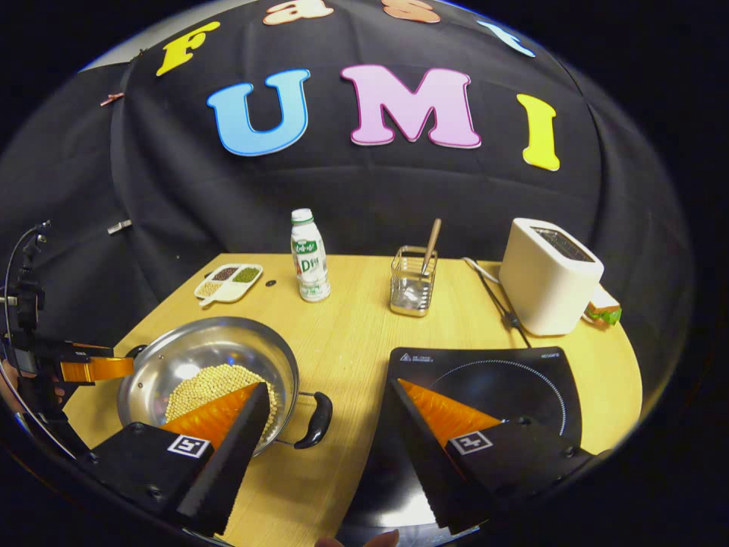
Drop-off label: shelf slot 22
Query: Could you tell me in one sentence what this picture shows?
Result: A gripper's two jaws reach over a wooden table with a metal pan of small yellowish pieces, a bottle, a wire basket, a white appliance and a black cooktop, in front of a dark cloth decorated with colorful letters.
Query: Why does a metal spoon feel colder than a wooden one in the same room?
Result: Metal conducts heat away from your hand faster than wood does.
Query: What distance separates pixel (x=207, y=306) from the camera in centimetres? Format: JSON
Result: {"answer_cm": 47.7}
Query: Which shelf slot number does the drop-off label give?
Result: The label gives shelf slot 22.
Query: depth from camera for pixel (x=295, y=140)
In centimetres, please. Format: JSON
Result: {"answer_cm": 58.4}
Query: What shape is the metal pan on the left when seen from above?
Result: The metal pan is round.
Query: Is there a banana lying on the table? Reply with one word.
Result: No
